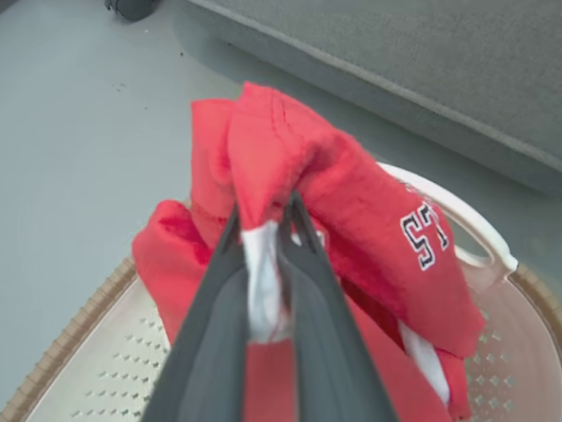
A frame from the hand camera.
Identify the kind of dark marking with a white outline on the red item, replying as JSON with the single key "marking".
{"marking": "letters"}
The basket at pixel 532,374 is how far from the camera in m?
0.218 meters.
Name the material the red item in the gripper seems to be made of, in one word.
Fabric
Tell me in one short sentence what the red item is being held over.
The red item is being held over a white basket.
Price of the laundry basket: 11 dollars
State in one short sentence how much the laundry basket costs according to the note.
The laundry basket costs 11 dollars.
